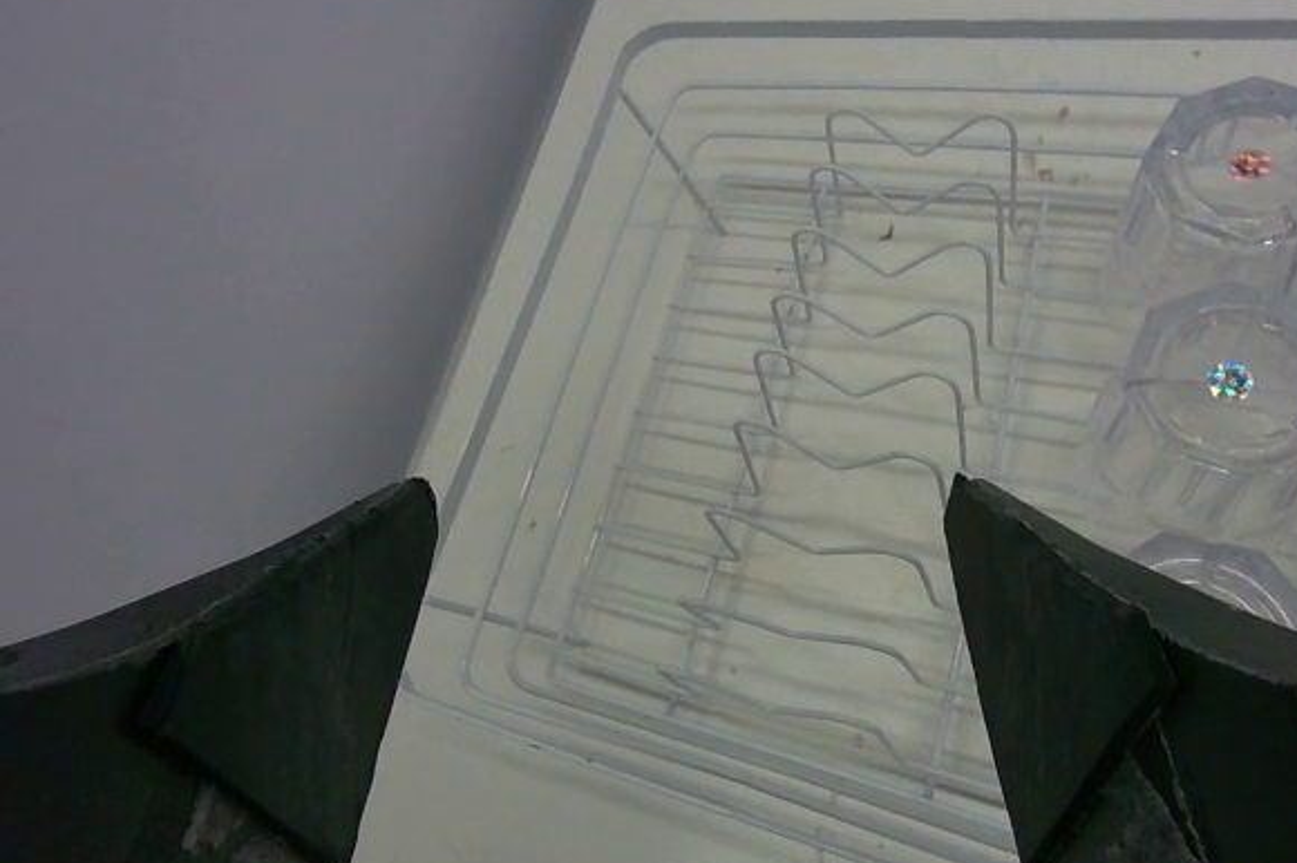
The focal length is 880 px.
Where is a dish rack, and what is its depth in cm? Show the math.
Pixel: (886, 294)
Opposite edges: (736, 814), (1058, 25)
Span in the image = sqrt((1058 - 736)^2 + (814 - 25)^2) = 852 px
Physical span: about 42.8 cm
Depth = focal length * physical span / span in the image = 880 * 42.8 / 852 = 44.2 cm
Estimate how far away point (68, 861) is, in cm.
6.7
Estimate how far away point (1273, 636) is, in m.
0.080
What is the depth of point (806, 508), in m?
0.406
